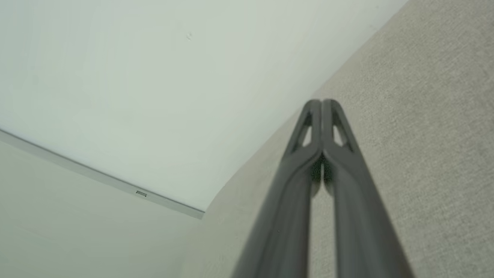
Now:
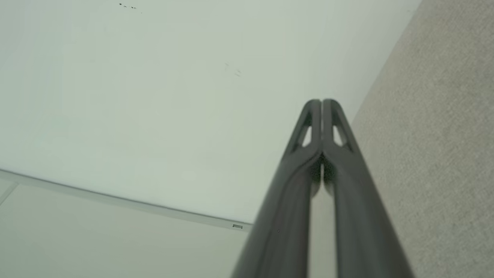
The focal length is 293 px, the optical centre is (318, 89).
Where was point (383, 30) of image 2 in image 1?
[344, 36]
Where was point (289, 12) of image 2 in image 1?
out of view
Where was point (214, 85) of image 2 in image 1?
[157, 39]
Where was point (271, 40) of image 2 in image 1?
[234, 11]
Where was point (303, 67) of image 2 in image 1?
[257, 48]
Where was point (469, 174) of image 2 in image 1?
[398, 180]
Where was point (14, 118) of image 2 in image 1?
out of view
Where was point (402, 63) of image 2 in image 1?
[358, 71]
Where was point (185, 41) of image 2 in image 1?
out of view
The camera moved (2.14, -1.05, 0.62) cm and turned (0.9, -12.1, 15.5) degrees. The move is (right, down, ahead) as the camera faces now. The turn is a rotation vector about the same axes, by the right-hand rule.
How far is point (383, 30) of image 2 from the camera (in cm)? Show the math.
Match in image 1: (344, 36)
Lens distortion: small
Corrected for the turn = (344, 36) rotated by (-0.9, 12.1, -15.5) degrees = (392, 25)
Disparity in x = 392 - 383 = 9 px, too small to triangulate
Estimated depth ≈ 62.0 cm
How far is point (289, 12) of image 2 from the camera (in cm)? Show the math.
Match in image 1: out of view, so can't triangulate
Estimated depth ≈ 61.0 cm
